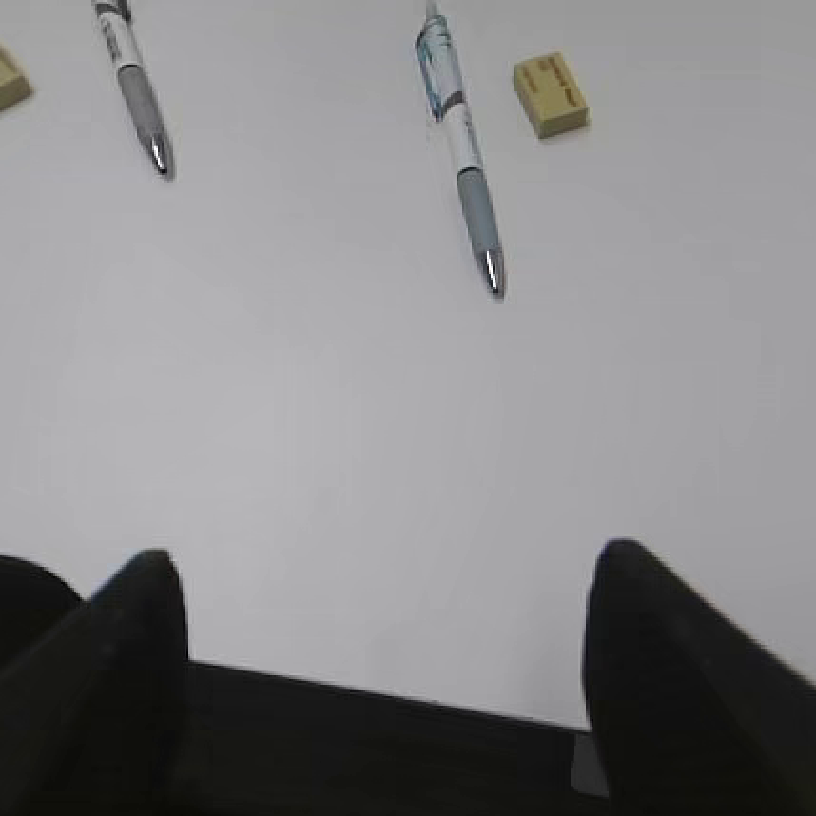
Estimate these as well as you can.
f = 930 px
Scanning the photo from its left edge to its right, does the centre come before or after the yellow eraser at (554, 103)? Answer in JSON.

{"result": "before"}

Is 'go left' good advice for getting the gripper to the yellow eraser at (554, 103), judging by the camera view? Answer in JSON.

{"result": "no"}

